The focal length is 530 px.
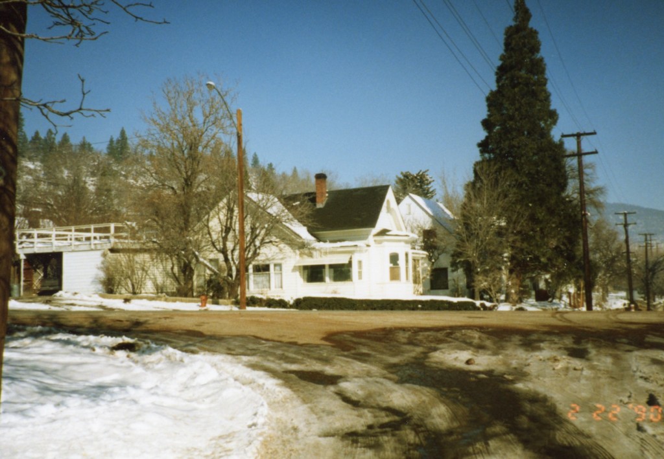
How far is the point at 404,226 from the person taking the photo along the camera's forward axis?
38.8 metres

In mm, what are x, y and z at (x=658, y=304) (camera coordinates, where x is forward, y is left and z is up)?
(54562, -33358, -7685)

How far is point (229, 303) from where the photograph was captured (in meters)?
26.3

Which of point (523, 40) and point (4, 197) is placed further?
point (523, 40)

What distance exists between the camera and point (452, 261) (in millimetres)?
37406

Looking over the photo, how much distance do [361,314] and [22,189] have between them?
59301 millimetres

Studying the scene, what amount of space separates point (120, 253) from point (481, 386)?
1134 inches

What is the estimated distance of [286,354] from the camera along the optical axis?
10.5m

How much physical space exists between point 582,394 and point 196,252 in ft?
80.0

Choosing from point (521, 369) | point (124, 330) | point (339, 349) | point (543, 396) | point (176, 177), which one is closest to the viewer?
point (543, 396)

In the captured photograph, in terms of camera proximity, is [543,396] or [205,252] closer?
[543,396]

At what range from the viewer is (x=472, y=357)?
9836 millimetres

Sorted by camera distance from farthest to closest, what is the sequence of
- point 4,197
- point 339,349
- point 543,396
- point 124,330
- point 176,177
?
1. point 176,177
2. point 124,330
3. point 339,349
4. point 543,396
5. point 4,197

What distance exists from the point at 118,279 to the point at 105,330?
19.6 m

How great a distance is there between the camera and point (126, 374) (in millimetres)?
7812

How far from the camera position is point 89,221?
2470 inches

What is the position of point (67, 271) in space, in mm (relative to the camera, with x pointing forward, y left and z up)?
(34188, 16958, -2698)

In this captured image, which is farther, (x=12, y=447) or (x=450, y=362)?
(x=450, y=362)

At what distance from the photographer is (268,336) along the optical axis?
1291cm

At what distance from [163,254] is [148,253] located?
1.37m

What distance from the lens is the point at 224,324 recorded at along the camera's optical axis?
15102 millimetres

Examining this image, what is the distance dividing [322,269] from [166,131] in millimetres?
12535

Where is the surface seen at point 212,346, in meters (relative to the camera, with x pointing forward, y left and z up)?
(11.45, 2.57, -2.50)
